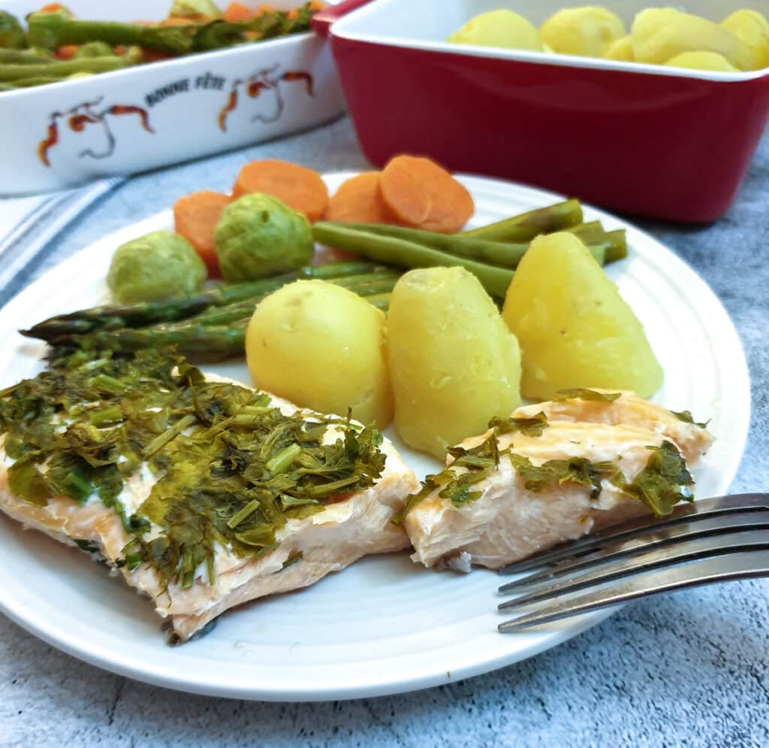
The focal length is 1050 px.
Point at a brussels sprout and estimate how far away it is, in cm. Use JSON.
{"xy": [155, 268], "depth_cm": 39.2}
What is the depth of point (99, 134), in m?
0.505
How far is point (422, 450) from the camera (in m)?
0.339
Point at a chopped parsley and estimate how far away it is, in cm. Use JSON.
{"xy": [586, 395], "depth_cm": 31.8}
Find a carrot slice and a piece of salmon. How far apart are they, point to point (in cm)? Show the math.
Carrot slice: pixel (284, 186), depth: about 44.5 cm
Piece of salmon: pixel (551, 506), depth: about 29.3 cm
Offset across the image: about 14.7 cm
Depth offset = 44.5 - 29.3 = 15.2 cm
Distance = sqrt(offset across the image^2 + depth offset^2) = sqrt(14.7^2 + 15.2^2) = 21.1 cm
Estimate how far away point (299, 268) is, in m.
0.410
